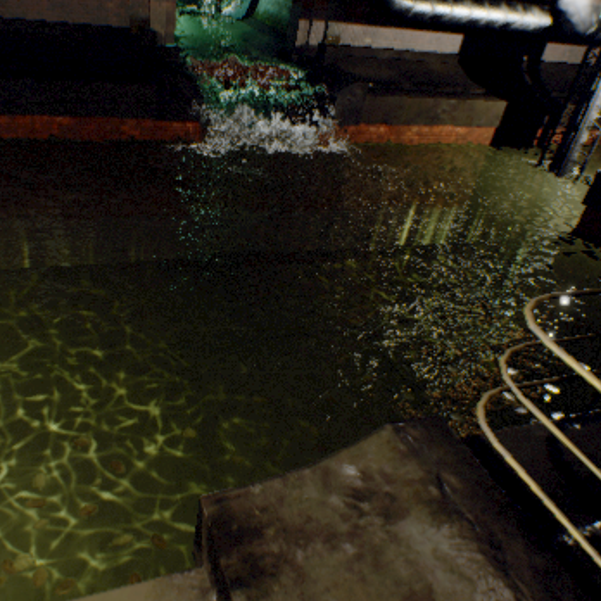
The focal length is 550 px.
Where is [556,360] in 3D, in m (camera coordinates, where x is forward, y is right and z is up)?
(12.17, 5.23, -1.20)

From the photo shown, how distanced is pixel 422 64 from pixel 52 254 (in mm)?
11187

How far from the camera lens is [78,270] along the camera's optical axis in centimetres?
1251

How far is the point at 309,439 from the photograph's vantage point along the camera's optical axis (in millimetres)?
11136

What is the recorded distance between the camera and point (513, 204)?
57.6ft

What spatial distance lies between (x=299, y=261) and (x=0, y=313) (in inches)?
298

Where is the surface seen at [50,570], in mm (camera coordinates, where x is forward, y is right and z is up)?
(7802, -3648, -3916)

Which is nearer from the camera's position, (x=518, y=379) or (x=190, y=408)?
(x=190, y=408)

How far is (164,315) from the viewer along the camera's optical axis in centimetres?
1283

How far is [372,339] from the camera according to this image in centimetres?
1392

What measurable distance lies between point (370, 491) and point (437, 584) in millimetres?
621

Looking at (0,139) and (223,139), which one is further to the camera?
(223,139)

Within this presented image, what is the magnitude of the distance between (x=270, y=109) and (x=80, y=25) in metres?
4.64

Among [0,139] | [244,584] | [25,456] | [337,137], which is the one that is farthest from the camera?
[337,137]

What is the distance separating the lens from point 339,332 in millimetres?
14030

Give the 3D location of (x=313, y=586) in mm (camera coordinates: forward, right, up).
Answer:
(3089, 53, -1550)

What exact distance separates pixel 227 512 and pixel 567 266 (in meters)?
10.3

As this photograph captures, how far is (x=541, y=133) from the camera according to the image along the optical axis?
16.3m

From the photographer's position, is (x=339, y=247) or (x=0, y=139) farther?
(x=339, y=247)

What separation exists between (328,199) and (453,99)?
3.96 m

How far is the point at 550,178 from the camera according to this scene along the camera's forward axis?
571 inches

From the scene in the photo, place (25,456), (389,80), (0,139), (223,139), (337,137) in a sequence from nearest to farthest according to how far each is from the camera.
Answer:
1. (25,456)
2. (0,139)
3. (223,139)
4. (337,137)
5. (389,80)

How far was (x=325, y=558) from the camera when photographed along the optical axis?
3.22 meters
